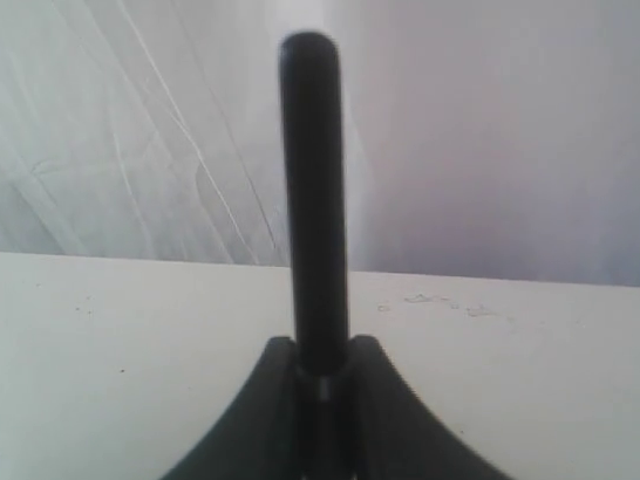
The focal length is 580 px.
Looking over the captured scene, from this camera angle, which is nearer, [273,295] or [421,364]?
[421,364]

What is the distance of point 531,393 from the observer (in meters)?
0.362

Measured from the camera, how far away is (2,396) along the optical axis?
52.9cm

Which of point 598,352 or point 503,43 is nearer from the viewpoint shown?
point 598,352

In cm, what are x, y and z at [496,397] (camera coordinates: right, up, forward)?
(11.0, -9.9, 36.7)

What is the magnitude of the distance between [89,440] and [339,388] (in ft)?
1.352

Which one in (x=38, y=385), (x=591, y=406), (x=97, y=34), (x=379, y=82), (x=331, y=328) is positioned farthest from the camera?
(x=97, y=34)

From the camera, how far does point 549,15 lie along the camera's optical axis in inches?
15.40

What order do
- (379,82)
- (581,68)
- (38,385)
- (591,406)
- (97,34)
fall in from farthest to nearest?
(97,34)
(38,385)
(379,82)
(581,68)
(591,406)

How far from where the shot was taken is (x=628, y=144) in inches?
16.77

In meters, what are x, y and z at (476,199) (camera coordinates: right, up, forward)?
(0.137, 0.036, 0.510)

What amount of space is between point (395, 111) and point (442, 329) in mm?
187

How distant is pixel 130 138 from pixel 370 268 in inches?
12.62

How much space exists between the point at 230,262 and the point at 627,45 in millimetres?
506

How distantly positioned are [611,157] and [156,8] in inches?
16.29

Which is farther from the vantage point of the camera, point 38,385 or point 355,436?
point 38,385

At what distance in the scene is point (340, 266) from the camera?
0.096m

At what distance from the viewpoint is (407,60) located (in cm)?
45.5

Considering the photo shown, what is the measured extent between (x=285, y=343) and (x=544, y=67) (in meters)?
0.374

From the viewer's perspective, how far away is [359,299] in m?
0.481

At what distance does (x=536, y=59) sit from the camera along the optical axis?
0.414 m

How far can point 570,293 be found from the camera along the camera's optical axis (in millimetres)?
416

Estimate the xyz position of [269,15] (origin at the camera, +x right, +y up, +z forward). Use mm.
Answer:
(-43, 190, 486)
